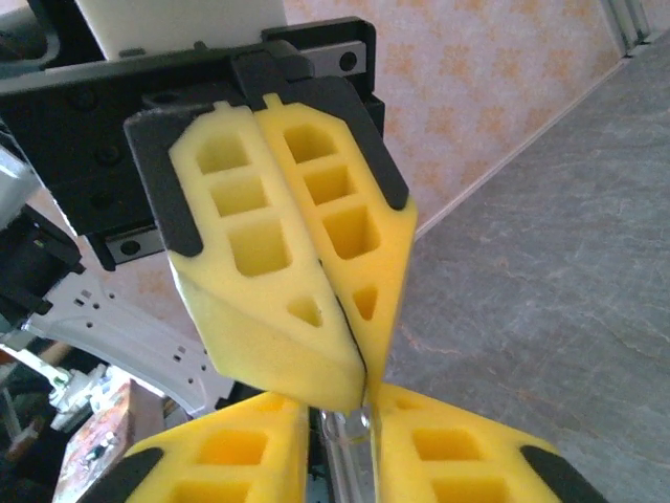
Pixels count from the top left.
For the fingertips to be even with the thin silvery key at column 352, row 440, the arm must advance 26.2 cm.
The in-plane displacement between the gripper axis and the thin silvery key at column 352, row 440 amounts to 1.5 cm right and 33.9 cm down.
